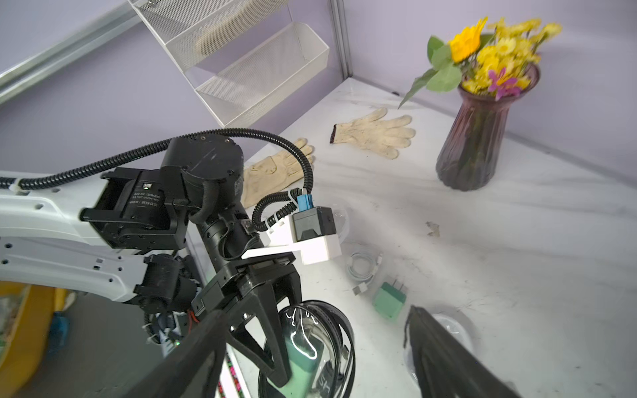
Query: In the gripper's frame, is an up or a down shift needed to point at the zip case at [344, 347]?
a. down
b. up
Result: a
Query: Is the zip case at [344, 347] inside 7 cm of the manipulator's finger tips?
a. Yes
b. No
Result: b
